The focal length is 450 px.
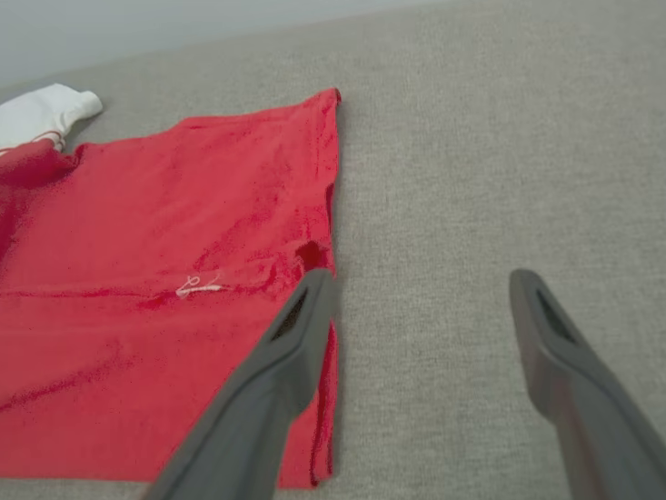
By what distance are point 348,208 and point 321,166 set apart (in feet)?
0.119

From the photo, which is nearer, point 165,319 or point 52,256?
point 165,319

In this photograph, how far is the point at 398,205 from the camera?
0.804 ft

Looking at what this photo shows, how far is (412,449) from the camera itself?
180 millimetres

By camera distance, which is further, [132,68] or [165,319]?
[132,68]

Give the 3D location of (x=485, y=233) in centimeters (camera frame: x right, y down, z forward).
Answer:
(7.8, -0.9, 22.0)

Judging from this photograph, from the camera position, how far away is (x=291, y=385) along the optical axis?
0.083 metres

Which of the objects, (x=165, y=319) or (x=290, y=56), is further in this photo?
(x=290, y=56)

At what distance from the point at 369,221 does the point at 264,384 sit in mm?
175

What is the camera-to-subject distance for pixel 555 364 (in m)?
0.074

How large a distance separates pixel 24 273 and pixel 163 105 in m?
0.162

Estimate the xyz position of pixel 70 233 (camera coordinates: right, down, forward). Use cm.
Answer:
(-16.2, -1.0, 30.8)

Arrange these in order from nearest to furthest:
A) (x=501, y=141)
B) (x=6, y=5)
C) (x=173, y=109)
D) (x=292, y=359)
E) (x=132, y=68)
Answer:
(x=292, y=359) < (x=501, y=141) < (x=173, y=109) < (x=132, y=68) < (x=6, y=5)

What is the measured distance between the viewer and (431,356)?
19.6cm

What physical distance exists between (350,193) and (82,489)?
19.2 cm

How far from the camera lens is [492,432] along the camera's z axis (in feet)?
0.569

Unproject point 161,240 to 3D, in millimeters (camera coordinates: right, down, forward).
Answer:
(-98, -5, 279)

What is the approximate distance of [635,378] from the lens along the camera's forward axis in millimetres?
165

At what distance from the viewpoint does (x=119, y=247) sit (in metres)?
0.288

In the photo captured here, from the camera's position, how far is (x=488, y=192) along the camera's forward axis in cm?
23.4

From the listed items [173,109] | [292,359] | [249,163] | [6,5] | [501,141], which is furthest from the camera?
[6,5]

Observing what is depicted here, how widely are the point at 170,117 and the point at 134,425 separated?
0.235m

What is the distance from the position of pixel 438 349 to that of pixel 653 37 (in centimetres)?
27.1
